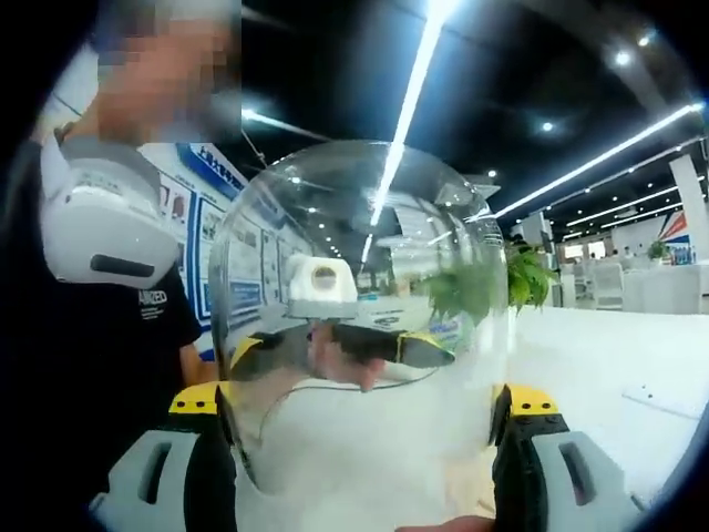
Question: Give me the depth of pixel (276,153). Measure in feet. Roughly is fine.
Answer: 9

Question: Compared with pixel (185,198), is pixel (534,130) closer to the camera? Write 1 for yes and 0 for no.
Answer: 0

Question: please estimate depth for pixel (250,126)
Measure in feet. Roughly is fine.
Answer: 7

Question: What is the Euclidean distance between pixel (534,130) and pixel (252,133), in feet? Roughly is fine.
Answer: 12

Question: Compare the depth of pixel (520,154) and pixel (217,188); which is closer to the camera?
Answer: pixel (217,188)

Question: Work out how far pixel (252,133) is from the camera's viewpoint. Measure in feet. Roughly is fine.
Answer: 8

